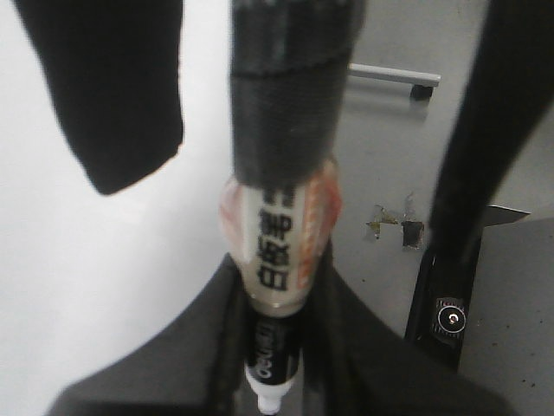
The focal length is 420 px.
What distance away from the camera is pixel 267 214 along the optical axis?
0.084m

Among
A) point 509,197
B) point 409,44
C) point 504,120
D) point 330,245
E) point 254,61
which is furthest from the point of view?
point 409,44

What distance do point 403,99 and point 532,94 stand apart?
1.102 meters

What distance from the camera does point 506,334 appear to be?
662mm

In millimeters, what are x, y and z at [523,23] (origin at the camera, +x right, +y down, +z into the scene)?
(57, -38, 99)

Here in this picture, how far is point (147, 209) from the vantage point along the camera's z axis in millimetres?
340

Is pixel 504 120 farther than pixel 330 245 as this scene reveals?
Yes

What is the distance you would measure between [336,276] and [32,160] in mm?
266

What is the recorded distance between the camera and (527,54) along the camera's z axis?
13.0 centimetres

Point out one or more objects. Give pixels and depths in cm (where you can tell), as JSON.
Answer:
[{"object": "grey bar", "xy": [395, 76], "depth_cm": 118.1}, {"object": "black stand leg", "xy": [450, 259]}, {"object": "marker", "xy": [274, 252], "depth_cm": 8.9}]

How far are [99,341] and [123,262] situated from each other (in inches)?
2.34

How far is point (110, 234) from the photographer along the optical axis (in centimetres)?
32.5

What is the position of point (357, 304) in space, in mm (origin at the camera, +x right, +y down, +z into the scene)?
(18, 25, 93)

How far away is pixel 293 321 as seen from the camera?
102 mm

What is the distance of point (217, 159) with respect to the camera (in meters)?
0.350

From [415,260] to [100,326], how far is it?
88.6 centimetres

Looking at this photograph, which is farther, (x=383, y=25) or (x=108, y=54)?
(x=383, y=25)

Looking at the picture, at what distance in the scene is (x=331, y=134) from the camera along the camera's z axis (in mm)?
75
